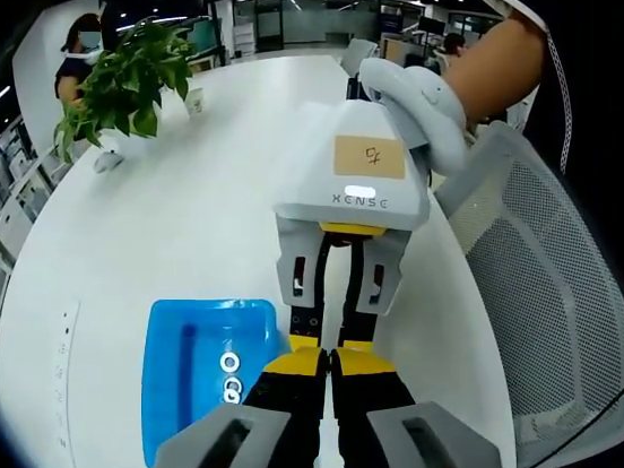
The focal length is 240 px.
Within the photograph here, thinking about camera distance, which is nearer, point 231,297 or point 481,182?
point 231,297

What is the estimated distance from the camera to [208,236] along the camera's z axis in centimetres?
29.6

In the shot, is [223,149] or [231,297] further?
[223,149]

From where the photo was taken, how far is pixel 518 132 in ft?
0.66

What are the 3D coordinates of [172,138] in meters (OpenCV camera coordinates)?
(-0.369, -0.251, 0.513)

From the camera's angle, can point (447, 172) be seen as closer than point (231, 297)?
Yes

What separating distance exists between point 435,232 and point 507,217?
0.11m

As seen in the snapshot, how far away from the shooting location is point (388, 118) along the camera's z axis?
7.8 cm

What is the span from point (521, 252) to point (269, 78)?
99.6cm

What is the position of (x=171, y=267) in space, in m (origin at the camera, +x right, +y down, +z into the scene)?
(-0.182, 0.041, 0.267)

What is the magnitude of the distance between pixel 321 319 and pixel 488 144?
0.31m

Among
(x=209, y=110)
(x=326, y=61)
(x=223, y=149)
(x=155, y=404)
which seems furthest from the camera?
(x=326, y=61)

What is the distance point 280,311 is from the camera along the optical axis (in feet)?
0.76

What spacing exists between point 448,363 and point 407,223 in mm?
193

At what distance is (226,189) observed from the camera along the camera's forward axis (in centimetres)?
35.7

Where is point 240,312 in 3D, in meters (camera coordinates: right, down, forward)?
(-0.061, 0.065, 0.186)

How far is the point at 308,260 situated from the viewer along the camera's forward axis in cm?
15.0

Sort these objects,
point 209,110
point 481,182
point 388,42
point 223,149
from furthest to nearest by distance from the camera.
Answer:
point 388,42 > point 209,110 > point 223,149 > point 481,182

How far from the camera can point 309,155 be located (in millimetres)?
80

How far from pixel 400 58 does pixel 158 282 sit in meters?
5.49

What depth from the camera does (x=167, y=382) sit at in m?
0.16

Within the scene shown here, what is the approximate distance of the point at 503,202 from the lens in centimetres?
24.8

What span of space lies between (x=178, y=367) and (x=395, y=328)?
0.22 m
